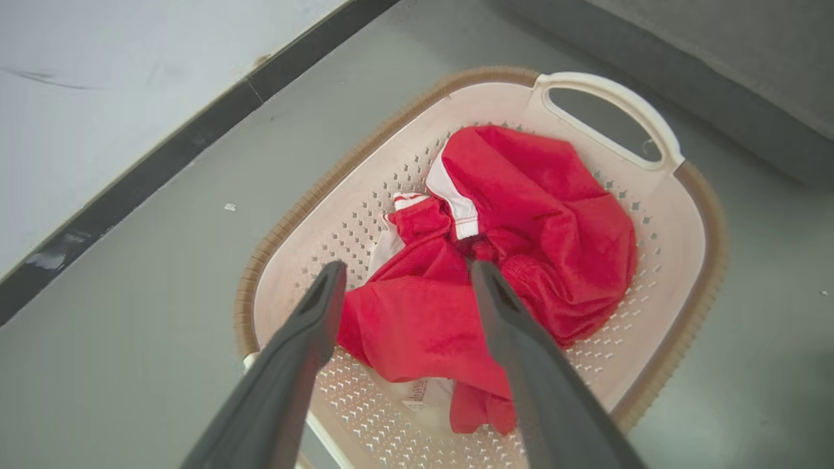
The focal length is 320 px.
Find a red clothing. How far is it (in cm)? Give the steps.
Pixel: (519, 212)
Edge pixels: (404, 380), (581, 163)
Size in pixels = √((581 − 404)² + (380 − 163)²) = 280 px
Physical size ≈ 21.4 cm
Distance from the camera = focal length × physical size / size in pixels = 320 × 21.4 / 280 = 24.5 cm
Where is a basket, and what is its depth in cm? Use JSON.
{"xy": [374, 434], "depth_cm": 22.4}
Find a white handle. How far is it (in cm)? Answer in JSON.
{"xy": [571, 80], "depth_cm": 21.3}
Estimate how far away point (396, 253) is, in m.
0.29
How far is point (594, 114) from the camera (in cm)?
38.8
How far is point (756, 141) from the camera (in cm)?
29.7
